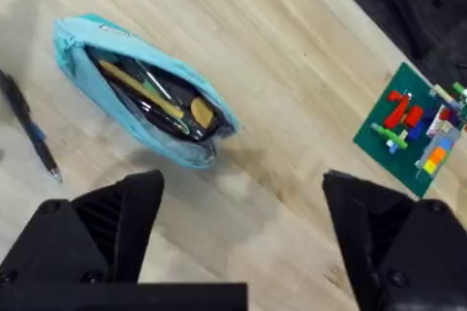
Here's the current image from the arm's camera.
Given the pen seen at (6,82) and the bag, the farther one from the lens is the pen.
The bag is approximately 8.5 cm in width.
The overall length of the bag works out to 22.0 cm.
